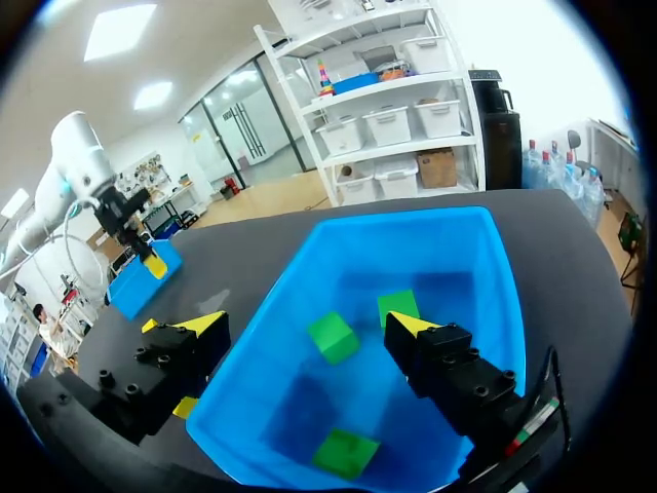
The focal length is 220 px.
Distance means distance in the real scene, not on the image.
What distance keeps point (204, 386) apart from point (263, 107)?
3.715 meters

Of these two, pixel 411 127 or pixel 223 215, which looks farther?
pixel 223 215

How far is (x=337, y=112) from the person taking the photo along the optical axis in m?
1.620

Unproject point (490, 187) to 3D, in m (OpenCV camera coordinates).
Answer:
(1.179, -0.350, 1.076)

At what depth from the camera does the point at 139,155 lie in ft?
9.596

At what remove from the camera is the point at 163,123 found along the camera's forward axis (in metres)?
3.251

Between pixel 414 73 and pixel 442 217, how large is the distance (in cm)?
132.2

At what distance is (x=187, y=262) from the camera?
19.02 inches

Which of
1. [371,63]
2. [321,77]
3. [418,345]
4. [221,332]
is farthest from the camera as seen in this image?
[321,77]

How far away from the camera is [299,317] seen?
7.21 inches

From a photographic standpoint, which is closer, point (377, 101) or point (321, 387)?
point (321, 387)

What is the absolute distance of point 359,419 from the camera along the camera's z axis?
0.118 m

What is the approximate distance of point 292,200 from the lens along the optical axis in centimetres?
263.2

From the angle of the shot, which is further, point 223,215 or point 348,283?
point 223,215

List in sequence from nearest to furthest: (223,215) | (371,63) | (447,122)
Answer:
(447,122), (371,63), (223,215)

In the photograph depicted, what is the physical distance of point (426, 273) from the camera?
20.2 cm

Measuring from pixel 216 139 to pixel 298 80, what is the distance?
2825 millimetres

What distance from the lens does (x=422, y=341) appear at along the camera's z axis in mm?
73

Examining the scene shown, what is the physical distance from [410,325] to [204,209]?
465.0 centimetres

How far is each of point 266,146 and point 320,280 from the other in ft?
12.135

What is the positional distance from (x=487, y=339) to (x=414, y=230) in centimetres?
11.4

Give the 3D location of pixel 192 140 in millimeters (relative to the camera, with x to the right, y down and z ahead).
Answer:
(-2636, -2139, 3787)

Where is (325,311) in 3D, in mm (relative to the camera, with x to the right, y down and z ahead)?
(11, 75, 217)
